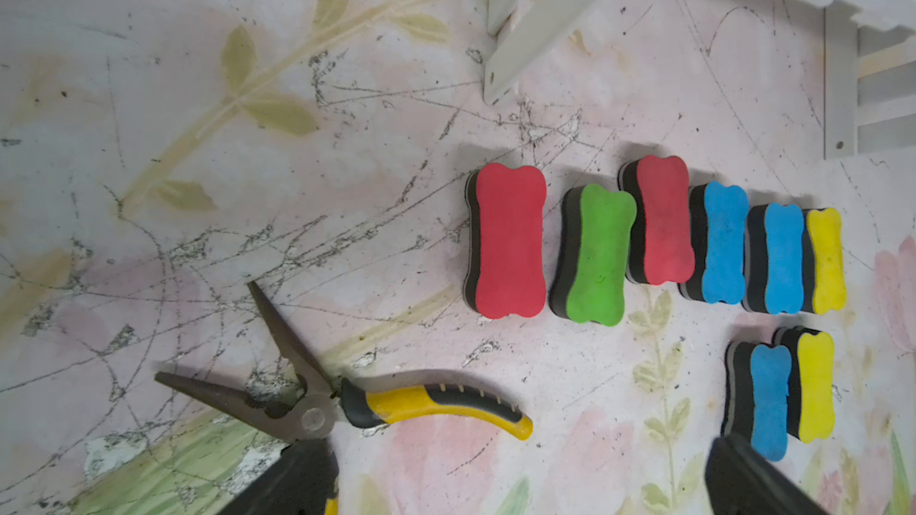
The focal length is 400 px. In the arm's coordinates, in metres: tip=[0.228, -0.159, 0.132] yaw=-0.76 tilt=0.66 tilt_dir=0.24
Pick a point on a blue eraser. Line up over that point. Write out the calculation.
Blue eraser: pixel (771, 360)
Where the gripper would land: (429, 357)
Error right in the picture ≈ 0.225 m
Error up in the picture ≈ -0.018 m
Picture right, in the arm's axes = (cos(yaw), sin(yaw)) = (cos(-0.76), sin(-0.76)) = (0.725, -0.689)
Picture up, in the arm's axes = (-sin(yaw), cos(yaw)) = (0.689, 0.725)
Move = error right × picture right + error up × picture up = 0.225 × (0.725, -0.689) + (-0.018) × (0.689, 0.725) = (0.151, -0.168) m
Target = tip + move = (0.228, -0.159) + (0.151, -0.168) = (0.379, -0.327) m
Distance to move = √(0.151² + (-0.168)²) = 0.226 m
Lined up already (within 0.02 m)? 0.226 ≥ 0.02, so no
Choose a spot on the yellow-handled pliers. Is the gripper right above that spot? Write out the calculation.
Yellow-handled pliers: pixel (296, 423)
Where the gripper would land: (429, 357)
Error right in the picture ≈ -0.058 m
Error up in the picture ≈ -0.018 m
Picture right, in the arm's axes = (cos(yaw), sin(yaw)) = (cos(-0.76), sin(-0.76)) = (0.725, -0.689)
Picture up, in the arm's axes = (-sin(yaw), cos(yaw)) = (0.689, 0.725)
Move = error right × picture right + error up × picture up = -0.058 × (0.725, -0.689) + (-0.018) × (0.689, 0.725) = (-0.054, 0.027) m
Target = tip + move = (0.228, -0.159) + (-0.054, 0.027) = (0.174, -0.132) m
Distance to move = √((-0.054)² + 0.027²) = 0.060 m
Lined up (within 0.02 m)? 0.060 ≥ 0.02, so no
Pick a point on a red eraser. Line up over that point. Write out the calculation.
Red eraser: pixel (504, 193)
Where the gripper would land: (429, 357)
Error right in the picture ≈ 0.032 m
Error up in the picture ≈ 0.077 m
Picture right, in the arm's axes = (cos(yaw), sin(yaw)) = (cos(-0.76), sin(-0.76)) = (0.725, -0.689)
Picture up, in the arm's axes = (-sin(yaw), cos(yaw)) = (0.689, 0.725)
Move = error right × picture right + error up × picture up = 0.032 × (0.725, -0.689) + 0.077 × (0.689, 0.725) = (0.076, 0.034) m
Target = tip + move = (0.228, -0.159) + (0.076, 0.034) = (0.304, -0.125) m
Distance to move = √(0.076² + 0.034²) = 0.083 m
Lined up already (within 0.02 m)? 0.083 ≥ 0.02, so no
